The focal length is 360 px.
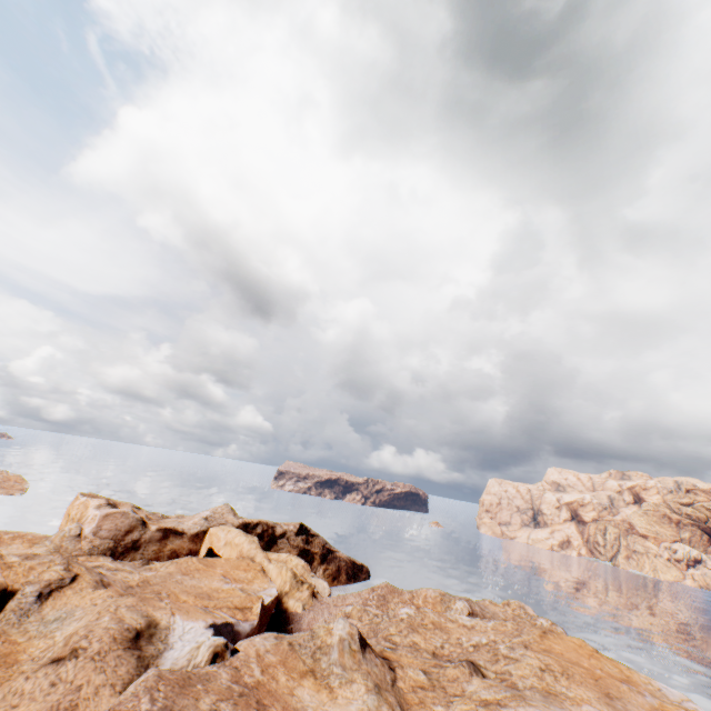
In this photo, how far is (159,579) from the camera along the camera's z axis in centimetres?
3388

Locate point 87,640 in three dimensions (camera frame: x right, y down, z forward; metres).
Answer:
(-13.71, 14.57, 18.17)

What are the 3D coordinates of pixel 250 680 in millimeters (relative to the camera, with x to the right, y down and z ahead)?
(-5237, 16210, 17734)

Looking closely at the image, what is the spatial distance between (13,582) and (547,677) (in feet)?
118

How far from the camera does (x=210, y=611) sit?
990 inches

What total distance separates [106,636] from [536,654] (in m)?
26.8

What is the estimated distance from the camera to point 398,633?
29.4 metres

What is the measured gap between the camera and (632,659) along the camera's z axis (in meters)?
57.0

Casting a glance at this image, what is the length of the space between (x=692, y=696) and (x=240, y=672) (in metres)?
67.3

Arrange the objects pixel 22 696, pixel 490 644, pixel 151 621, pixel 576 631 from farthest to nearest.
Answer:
pixel 576 631
pixel 490 644
pixel 151 621
pixel 22 696

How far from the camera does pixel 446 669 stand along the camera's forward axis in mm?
23594

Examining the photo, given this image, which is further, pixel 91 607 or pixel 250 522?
pixel 250 522

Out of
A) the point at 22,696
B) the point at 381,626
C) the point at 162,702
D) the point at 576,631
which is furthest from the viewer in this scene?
the point at 576,631

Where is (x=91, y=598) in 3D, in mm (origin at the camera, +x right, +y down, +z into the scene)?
(-18056, 16612, 24328)

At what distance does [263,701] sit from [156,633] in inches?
311

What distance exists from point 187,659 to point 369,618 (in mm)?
19576

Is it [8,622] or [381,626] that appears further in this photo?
[381,626]

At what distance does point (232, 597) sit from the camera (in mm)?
31641

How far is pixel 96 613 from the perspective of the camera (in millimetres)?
21781

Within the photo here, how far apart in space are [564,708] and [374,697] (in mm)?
11351

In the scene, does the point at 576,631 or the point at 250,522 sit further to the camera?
the point at 576,631

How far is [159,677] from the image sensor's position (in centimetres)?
1548

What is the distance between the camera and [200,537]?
172 ft
